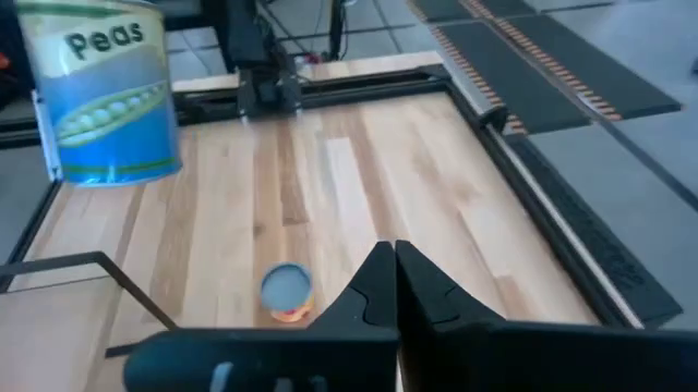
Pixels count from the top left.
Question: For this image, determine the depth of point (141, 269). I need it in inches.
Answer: 18.8 inches

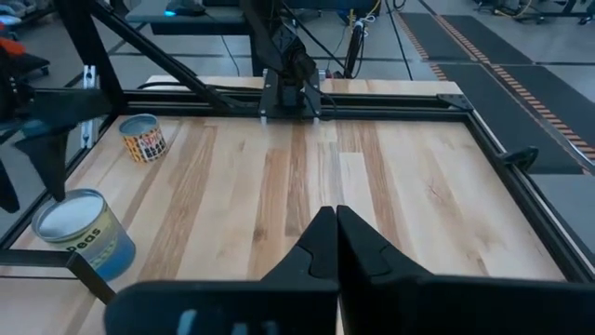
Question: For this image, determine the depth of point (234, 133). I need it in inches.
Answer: 23.4 inches

